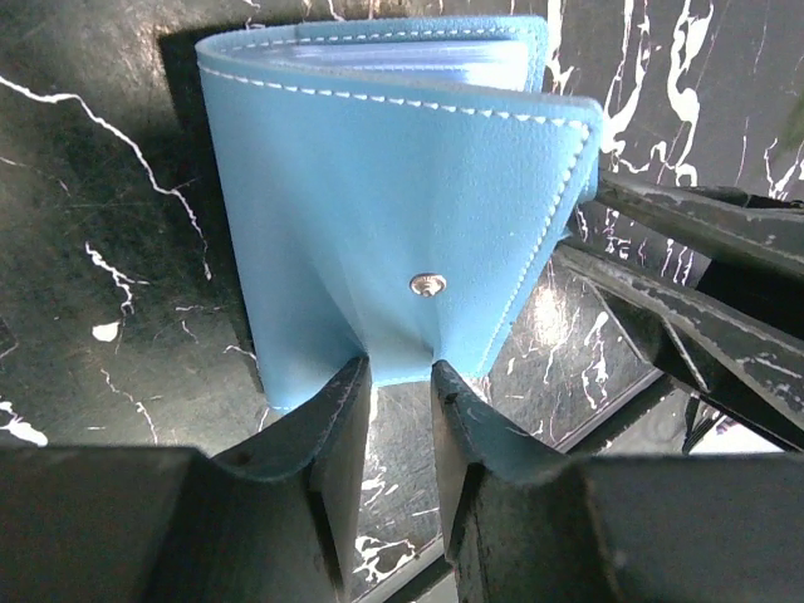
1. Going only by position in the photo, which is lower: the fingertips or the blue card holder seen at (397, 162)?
The fingertips.
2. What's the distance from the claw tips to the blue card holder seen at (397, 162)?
Roughly 73 millimetres.
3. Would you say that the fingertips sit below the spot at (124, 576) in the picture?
No.
